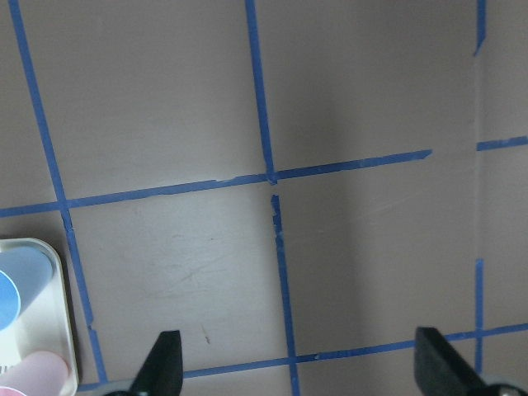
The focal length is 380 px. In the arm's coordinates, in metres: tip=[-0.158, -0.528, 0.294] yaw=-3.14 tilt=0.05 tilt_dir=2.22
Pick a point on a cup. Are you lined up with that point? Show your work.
Cup: pixel (26, 271)
Spot straight below the gripper: (271, 210)
Gap right in the image ≈ -0.254 m
Gap up in the image ≈ -0.048 m
Image right, in the arm's axes = (cos(yaw), sin(yaw)) = (cos(-3.14), sin(-3.14)) = (-1.000, -0.002)
Image up, in the arm's axes = (-sin(yaw), cos(yaw)) = (0.002, -1.000)
Move = gap right * image right + gap up * image up = -0.254 * (-1.000, -0.002) + (-0.048) * (0.002, -1.000) = (0.254, 0.049) m
Goal = tip + move = (-0.158, -0.528) + (0.254, 0.049) = (0.096, -0.479) m
Length of the move = sqrt(0.254^2 + 0.049^2) = 0.259 m
Lined up (within 0.02 m)? 0.259 >= 0.02, so no
